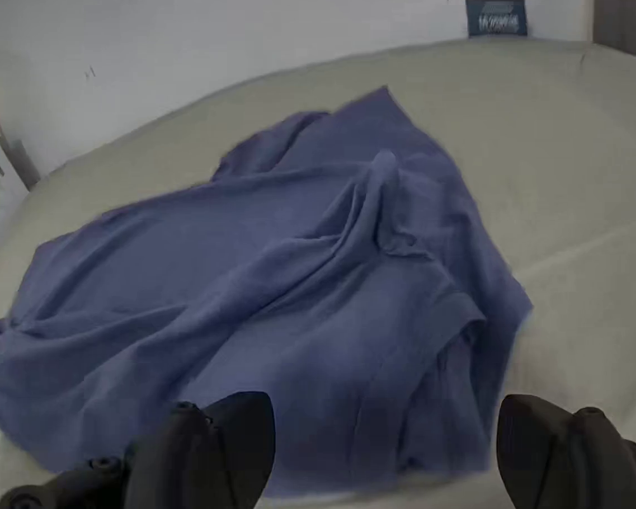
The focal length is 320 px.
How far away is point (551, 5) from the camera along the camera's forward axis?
52.7 cm

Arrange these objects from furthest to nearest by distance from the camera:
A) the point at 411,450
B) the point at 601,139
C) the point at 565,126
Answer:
the point at 565,126 > the point at 601,139 > the point at 411,450

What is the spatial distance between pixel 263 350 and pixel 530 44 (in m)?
0.78

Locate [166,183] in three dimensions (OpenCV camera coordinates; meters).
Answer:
(-0.218, -0.098, 0.418)

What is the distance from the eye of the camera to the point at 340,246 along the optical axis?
0.23 metres

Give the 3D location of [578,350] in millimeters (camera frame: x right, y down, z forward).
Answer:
(129, 51, 118)

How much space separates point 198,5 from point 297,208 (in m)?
0.86

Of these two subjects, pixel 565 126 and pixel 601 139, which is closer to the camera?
pixel 601 139

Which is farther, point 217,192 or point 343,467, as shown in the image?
point 217,192

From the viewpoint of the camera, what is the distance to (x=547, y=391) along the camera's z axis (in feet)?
0.37

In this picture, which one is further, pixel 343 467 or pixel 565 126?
pixel 565 126

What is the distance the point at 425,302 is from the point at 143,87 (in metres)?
1.10

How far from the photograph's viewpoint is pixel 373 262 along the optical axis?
22.0 centimetres

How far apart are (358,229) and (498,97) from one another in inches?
11.17

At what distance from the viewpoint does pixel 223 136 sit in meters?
0.48

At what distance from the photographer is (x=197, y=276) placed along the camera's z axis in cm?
24.1

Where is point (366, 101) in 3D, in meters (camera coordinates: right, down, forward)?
(0.045, -0.160, 0.305)

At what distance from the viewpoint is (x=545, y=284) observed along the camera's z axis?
5.87 inches

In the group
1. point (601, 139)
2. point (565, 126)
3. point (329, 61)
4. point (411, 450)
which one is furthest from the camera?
point (329, 61)

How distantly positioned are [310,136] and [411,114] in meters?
0.13

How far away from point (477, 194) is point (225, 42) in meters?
0.87

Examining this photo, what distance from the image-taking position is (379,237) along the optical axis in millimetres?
223

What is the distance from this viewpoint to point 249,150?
1.023ft
